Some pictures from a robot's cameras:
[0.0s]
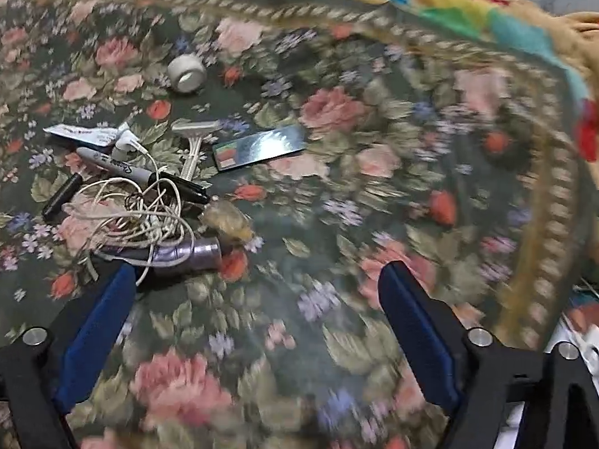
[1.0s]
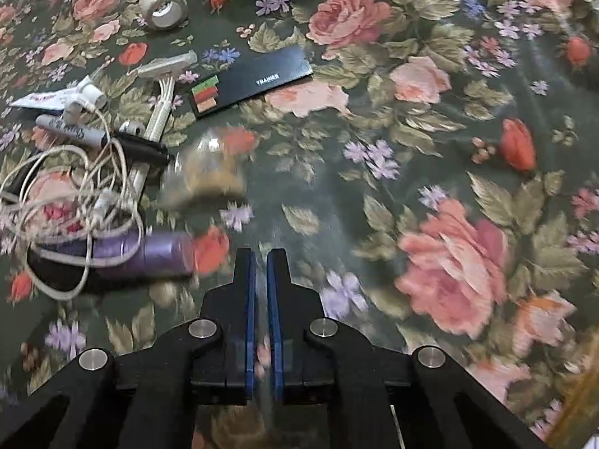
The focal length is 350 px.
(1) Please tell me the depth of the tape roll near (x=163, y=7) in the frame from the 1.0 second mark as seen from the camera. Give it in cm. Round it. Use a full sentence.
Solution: In camera coordinates, the tape roll near (x=163, y=7) in the frame from the 1.0 second mark has a depth of 25 centimetres.
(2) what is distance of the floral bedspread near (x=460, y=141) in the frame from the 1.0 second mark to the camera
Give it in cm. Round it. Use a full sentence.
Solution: Measured from the camera, the floral bedspread near (x=460, y=141) in the frame from the 1.0 second mark is 15 centimetres away.
